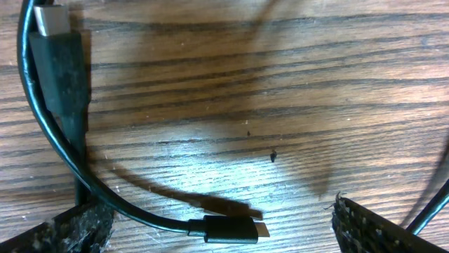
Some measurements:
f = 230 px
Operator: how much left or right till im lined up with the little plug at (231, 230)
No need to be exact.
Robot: 4 mm right
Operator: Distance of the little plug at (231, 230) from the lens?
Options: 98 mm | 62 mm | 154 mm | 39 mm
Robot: 98 mm
